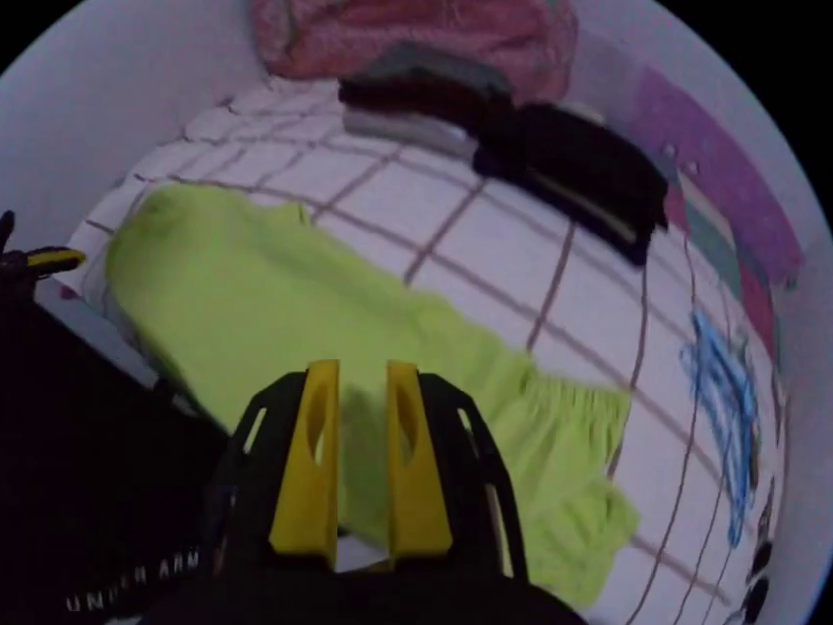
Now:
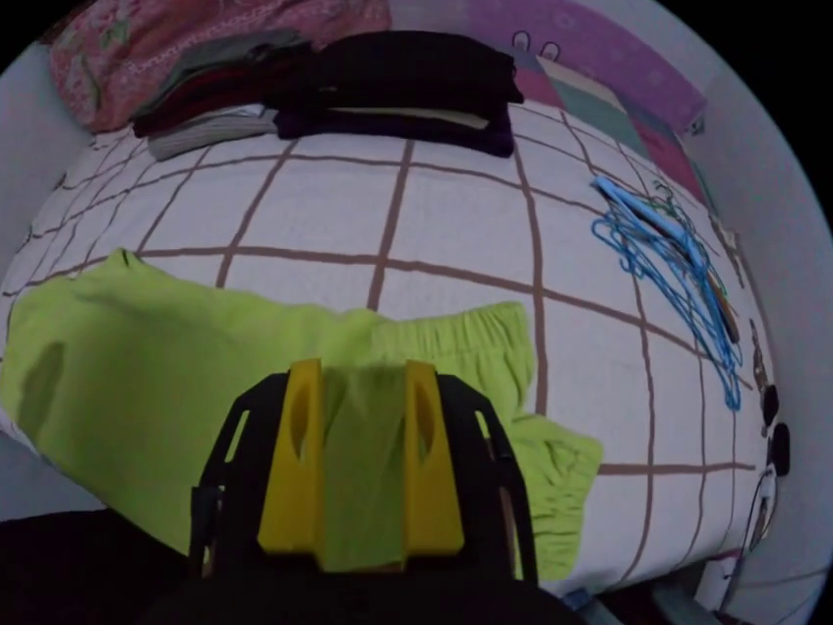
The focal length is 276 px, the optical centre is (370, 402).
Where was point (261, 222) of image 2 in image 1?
[454, 241]
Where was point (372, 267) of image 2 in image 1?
[532, 321]
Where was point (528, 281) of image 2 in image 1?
[628, 378]
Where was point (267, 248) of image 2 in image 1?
[457, 266]
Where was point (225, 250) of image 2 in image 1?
[418, 250]
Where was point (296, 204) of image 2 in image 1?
[483, 240]
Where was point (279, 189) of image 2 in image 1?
[470, 219]
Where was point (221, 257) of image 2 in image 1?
[413, 254]
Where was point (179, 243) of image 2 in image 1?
[373, 220]
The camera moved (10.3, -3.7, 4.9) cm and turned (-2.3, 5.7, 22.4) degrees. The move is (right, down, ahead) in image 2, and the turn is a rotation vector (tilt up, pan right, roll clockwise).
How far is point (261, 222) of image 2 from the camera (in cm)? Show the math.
Same point in image 1: (454, 241)
Lens distortion: too large to triangulate
Estimated depth ≈ 24.5 cm
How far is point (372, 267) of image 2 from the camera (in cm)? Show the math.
Same point in image 1: (532, 321)
Lens distortion: too large to triangulate
Estimated depth ≈ 23.0 cm
